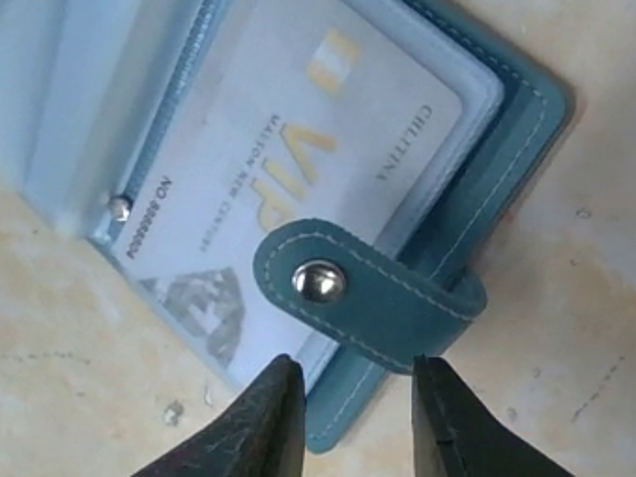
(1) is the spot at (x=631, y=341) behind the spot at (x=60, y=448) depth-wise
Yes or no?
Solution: No
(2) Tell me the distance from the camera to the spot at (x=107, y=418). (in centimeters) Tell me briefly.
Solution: The spot at (x=107, y=418) is at a depth of 23.9 cm.
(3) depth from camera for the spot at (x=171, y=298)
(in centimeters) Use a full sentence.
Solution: The image puts the spot at (x=171, y=298) at a depth of 19.6 cm.
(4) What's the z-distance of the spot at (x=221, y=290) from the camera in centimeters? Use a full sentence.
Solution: In camera coordinates, the spot at (x=221, y=290) has a depth of 18.6 cm.
